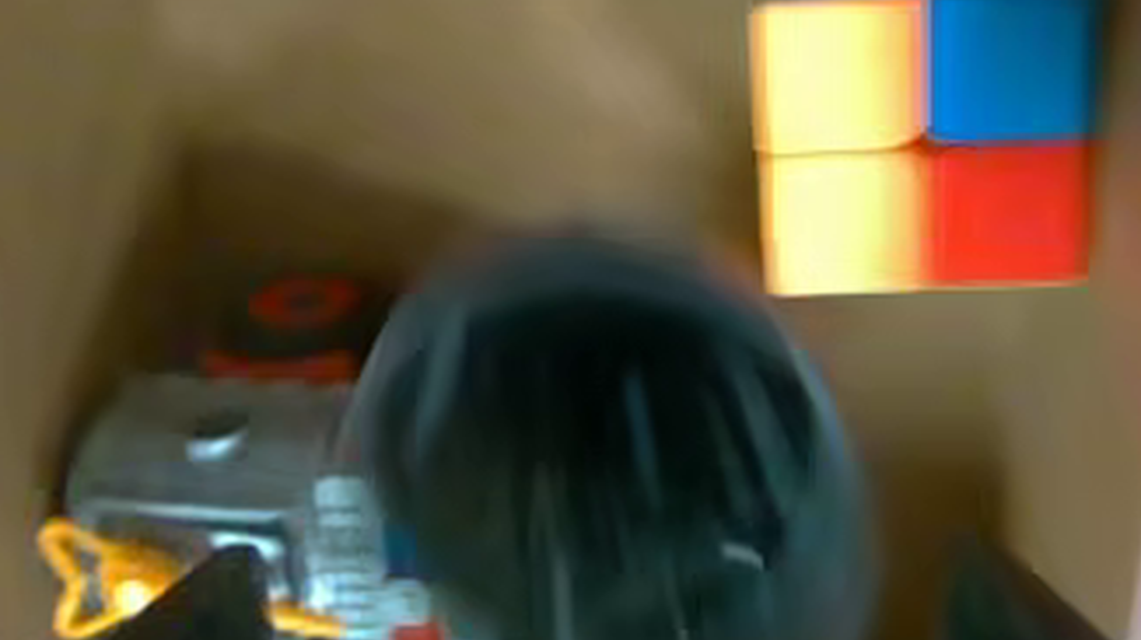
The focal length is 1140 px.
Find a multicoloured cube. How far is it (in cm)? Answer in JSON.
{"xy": [922, 57], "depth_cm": 17.8}
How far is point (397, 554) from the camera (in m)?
0.20
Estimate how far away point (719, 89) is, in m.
0.23
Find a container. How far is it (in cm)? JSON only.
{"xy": [138, 75], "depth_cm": 23.7}
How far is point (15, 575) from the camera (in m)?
0.20
